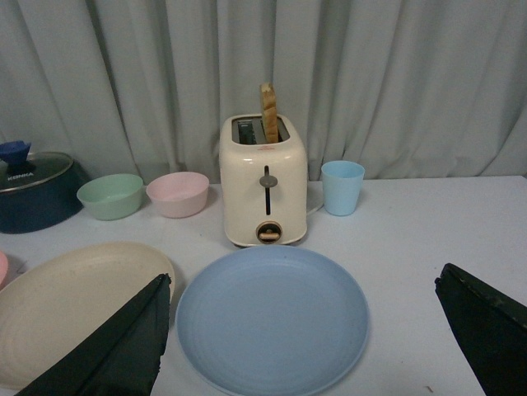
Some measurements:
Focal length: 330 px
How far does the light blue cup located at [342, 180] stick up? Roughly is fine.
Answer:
3 inches
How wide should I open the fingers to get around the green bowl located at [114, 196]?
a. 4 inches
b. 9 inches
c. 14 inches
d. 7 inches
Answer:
a
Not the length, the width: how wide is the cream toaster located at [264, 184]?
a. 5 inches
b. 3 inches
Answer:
a
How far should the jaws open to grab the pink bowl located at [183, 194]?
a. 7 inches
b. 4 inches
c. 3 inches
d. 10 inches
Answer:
b
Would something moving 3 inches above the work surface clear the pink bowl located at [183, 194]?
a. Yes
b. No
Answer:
a
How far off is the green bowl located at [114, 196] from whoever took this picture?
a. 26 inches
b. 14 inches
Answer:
a
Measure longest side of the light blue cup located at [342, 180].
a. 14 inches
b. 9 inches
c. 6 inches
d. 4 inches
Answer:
d
